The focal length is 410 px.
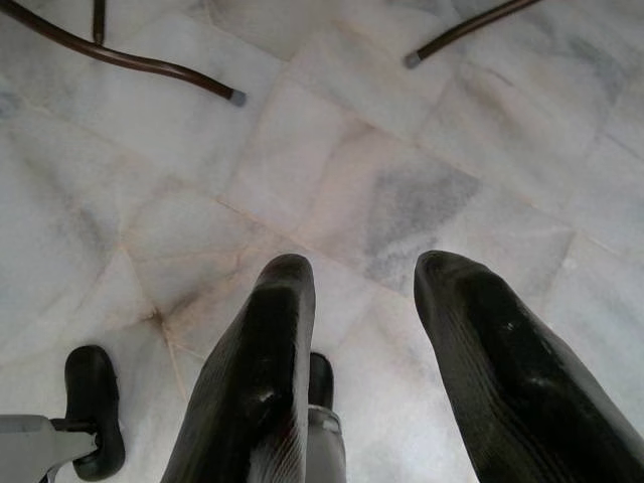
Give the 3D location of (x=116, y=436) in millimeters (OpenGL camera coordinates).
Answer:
(-306, -297, -599)

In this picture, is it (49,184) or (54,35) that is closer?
(54,35)

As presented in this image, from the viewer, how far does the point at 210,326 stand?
0.657 meters

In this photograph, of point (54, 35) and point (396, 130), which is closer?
point (54, 35)

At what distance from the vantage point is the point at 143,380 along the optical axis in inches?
25.13

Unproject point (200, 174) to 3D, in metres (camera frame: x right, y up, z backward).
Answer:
(-0.215, 0.107, -0.714)

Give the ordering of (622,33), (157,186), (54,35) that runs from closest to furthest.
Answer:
1. (54,35)
2. (157,186)
3. (622,33)

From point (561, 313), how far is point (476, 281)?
0.711m

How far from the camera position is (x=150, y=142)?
72.7 centimetres

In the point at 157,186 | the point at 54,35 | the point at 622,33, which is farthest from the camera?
the point at 622,33

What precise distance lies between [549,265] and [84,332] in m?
0.780

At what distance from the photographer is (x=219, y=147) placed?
72.5 cm

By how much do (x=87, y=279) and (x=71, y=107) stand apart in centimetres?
32.4

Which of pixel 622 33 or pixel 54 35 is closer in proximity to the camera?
pixel 54 35

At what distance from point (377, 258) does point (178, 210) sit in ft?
1.149

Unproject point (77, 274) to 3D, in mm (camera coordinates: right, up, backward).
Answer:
(-409, -65, -675)

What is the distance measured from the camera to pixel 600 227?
704 mm

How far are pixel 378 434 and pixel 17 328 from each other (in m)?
0.602

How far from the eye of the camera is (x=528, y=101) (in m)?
0.763

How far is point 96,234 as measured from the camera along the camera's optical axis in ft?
2.262

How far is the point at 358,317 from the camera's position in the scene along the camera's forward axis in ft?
2.183

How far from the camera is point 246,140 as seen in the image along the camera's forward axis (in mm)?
728

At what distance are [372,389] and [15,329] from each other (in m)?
0.583
